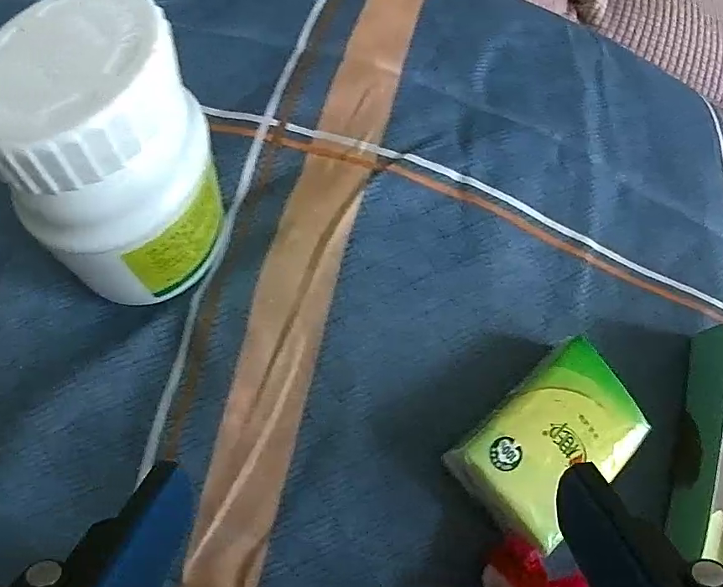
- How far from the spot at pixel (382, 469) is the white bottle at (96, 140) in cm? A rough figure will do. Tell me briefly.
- Just about 13 cm.
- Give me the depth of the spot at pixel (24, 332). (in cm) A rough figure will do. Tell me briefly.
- 15 cm.
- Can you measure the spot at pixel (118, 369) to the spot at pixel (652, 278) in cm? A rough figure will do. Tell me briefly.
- Estimated: 22 cm.
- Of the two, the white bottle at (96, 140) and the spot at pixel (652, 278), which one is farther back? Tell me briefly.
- It's the spot at pixel (652, 278).
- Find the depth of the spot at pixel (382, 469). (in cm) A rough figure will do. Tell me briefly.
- I'd estimate 16 cm.
